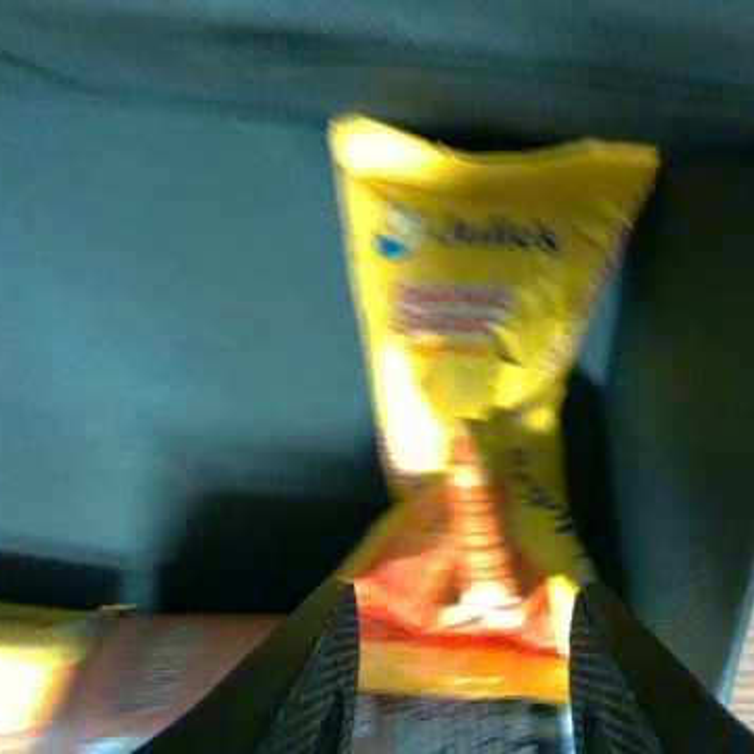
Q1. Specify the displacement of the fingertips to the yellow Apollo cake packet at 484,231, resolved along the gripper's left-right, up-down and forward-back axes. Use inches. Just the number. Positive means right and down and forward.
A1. [0.2, -1.6, 2.1]

